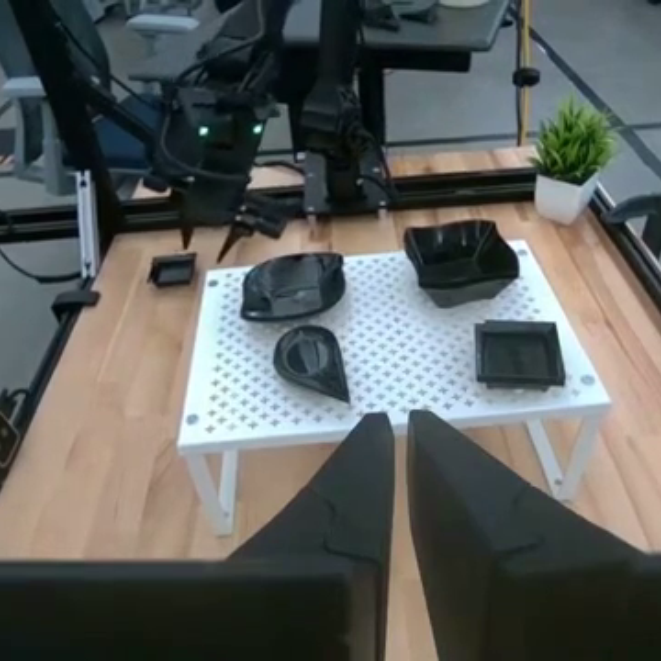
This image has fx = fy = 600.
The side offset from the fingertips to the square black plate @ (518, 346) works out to 12 centimetres right.
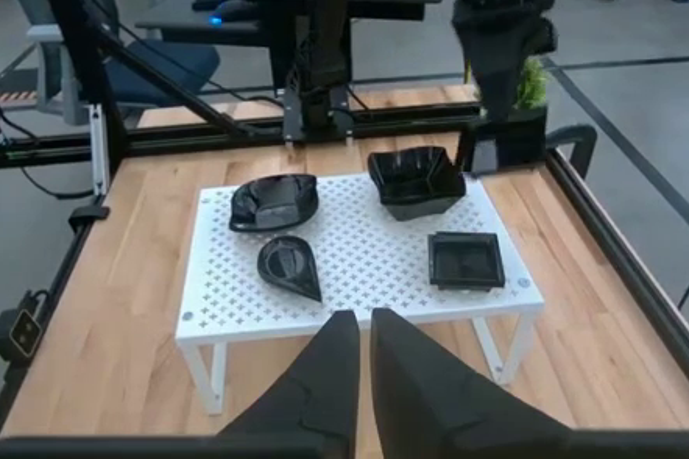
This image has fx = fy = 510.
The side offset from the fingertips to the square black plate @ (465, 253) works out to 12 centimetres right.
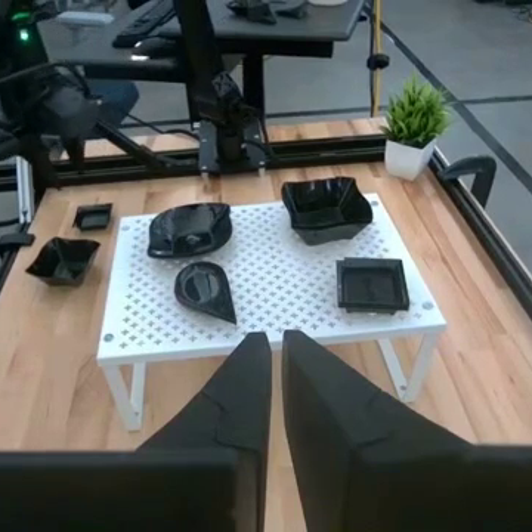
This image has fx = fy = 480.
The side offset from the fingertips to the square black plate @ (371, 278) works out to 12 centimetres right.
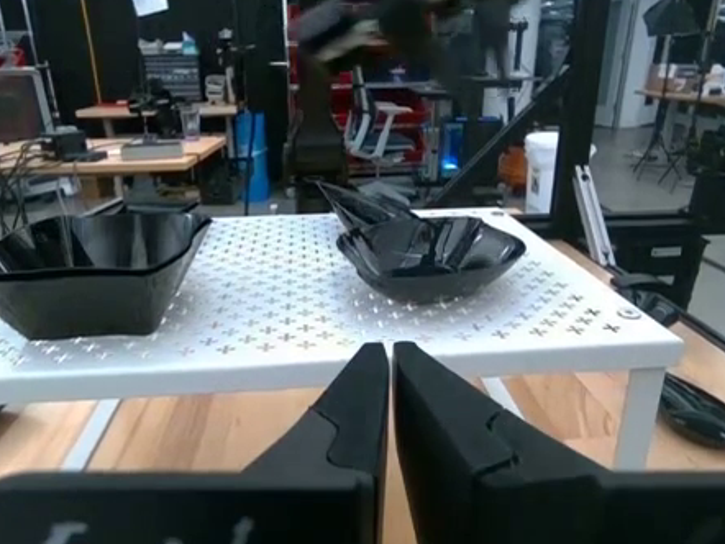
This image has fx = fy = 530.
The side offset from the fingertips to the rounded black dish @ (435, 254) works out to 4 centimetres right.
